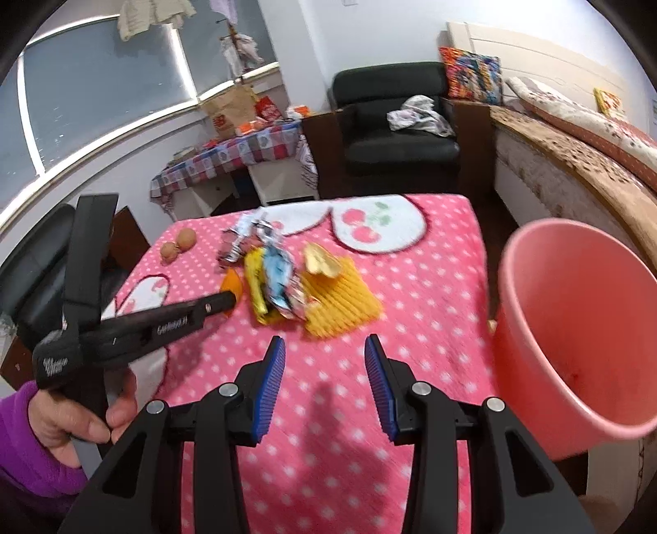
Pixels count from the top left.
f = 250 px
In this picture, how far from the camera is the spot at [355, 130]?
About 1236 millimetres.
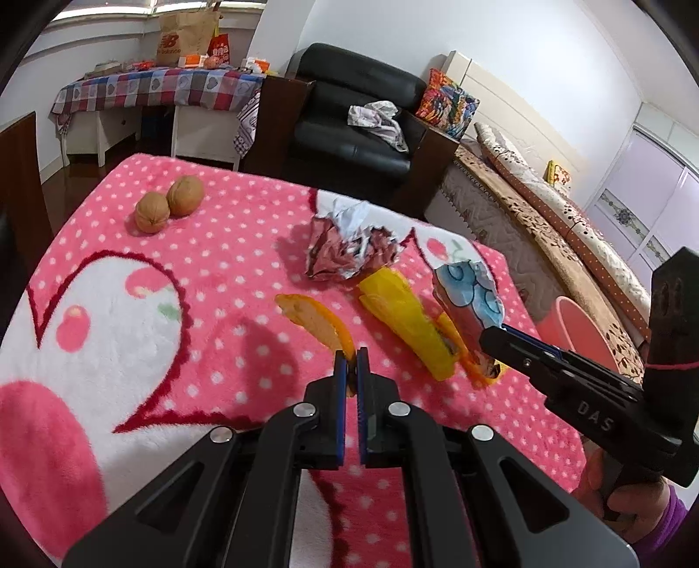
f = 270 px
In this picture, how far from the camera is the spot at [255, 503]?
About 42 millimetres.
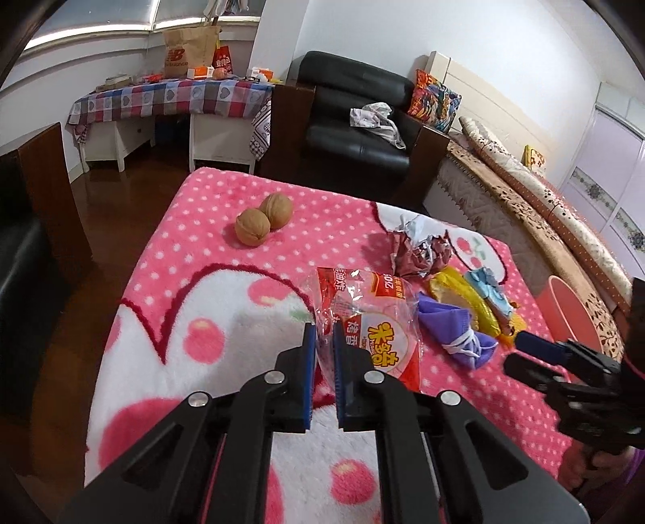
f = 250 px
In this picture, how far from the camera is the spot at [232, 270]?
About 196 millimetres.
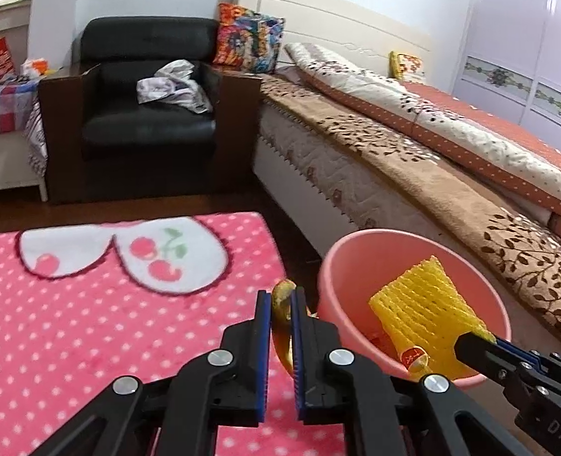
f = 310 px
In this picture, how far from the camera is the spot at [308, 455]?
About 169 millimetres.
